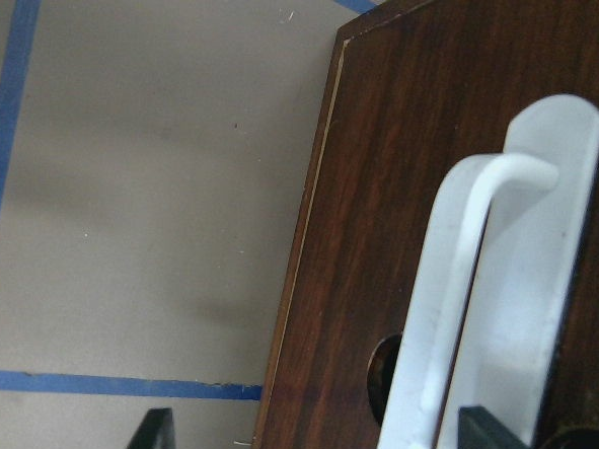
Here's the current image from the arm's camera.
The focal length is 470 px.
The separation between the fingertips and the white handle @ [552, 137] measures 11 cm.
